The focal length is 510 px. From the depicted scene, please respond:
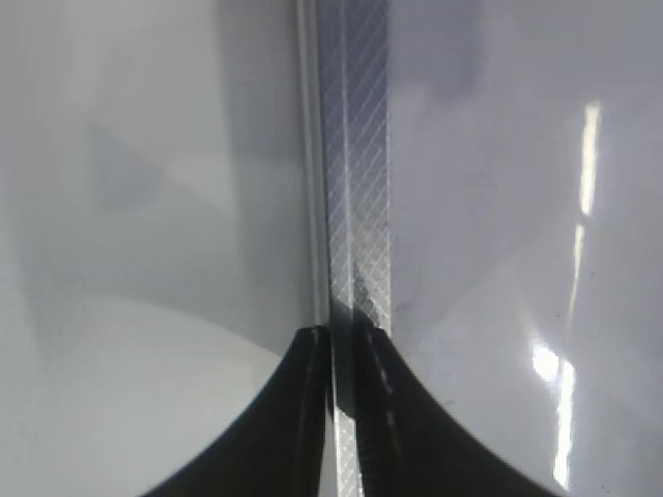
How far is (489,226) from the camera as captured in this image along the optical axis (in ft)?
0.435

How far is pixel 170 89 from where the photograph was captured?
0.105 metres

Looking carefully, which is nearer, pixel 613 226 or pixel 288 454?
pixel 288 454

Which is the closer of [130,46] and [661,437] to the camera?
[130,46]

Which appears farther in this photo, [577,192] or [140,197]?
[577,192]

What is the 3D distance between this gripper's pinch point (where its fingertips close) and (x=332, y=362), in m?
0.003

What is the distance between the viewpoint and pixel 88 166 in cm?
10.5

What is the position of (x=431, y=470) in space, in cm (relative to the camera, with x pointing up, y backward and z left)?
(-3.1, -6.6, -1.3)

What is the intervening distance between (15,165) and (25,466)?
7.2 centimetres

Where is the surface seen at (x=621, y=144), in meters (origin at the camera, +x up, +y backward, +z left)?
(0.023, -0.135, -0.076)

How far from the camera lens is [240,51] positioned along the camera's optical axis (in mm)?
106

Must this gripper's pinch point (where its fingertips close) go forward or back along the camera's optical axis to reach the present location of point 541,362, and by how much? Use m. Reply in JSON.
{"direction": "forward", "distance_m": 0.030}

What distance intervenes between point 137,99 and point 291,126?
0.032m

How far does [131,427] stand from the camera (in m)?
0.125

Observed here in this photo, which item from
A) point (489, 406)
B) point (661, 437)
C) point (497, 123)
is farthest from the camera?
point (661, 437)

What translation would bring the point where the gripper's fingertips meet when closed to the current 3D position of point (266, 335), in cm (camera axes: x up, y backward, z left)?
(0.6, -0.7, 1.8)

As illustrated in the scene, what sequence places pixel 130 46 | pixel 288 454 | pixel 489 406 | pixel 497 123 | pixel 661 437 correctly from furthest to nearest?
1. pixel 661 437
2. pixel 489 406
3. pixel 497 123
4. pixel 130 46
5. pixel 288 454

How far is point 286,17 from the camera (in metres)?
0.107

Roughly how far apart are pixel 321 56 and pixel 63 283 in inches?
2.88

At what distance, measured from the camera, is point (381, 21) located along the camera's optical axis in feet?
0.347

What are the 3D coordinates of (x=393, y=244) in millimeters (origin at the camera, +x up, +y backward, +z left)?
(-3, -128, -15)

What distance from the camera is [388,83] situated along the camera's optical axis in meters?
0.115

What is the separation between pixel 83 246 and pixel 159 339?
0.027m

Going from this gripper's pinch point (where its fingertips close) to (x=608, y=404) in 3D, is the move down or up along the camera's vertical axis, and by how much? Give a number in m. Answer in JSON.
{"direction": "down", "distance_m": 0.023}

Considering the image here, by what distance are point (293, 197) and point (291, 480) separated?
0.223ft

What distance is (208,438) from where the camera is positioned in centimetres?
13.3

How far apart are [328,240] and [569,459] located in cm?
11.7
